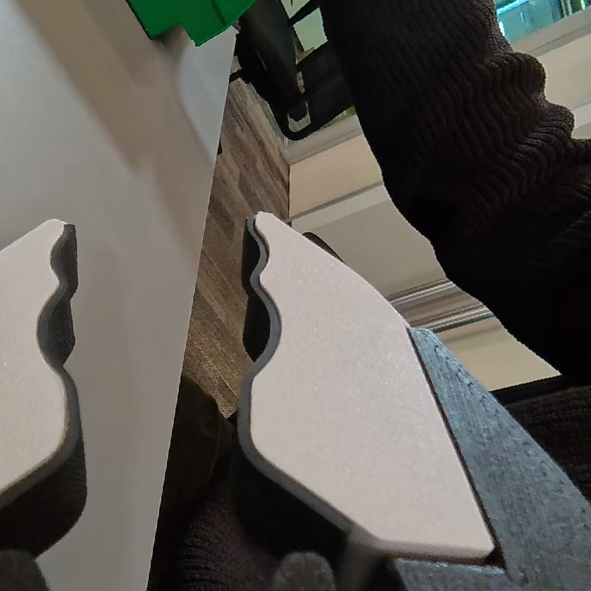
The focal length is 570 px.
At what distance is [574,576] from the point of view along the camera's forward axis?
0.224ft

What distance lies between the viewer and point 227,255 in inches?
96.08

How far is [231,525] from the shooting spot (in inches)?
12.82

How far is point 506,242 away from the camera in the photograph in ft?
1.380

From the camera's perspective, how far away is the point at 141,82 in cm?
32.8

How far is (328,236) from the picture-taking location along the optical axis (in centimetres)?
338.4

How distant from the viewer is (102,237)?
232mm

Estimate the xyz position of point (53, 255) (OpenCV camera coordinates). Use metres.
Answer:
(-0.048, -0.008, 0.104)

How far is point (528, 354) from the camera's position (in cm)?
291.9

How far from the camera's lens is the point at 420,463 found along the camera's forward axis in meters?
0.077
